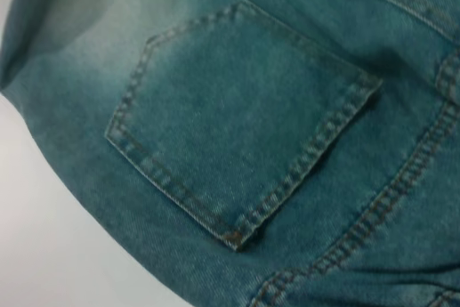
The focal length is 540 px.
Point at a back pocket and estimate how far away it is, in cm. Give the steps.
Location: (234, 105)
Edges: (161, 190), (290, 29)
Apparent size = sqrt((290 - 161)**2 + (190 - 29)**2) = 206 px
Physical size ~ 11.7 cm
Depth = focal length * physical size / apparent size = 540 * 11.7 / 206 = 30.7 cm
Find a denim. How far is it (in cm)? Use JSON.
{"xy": [311, 120], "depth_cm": 28.5}
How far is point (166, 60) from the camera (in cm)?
32.9
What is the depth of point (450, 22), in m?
0.270
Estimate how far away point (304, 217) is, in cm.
26.1
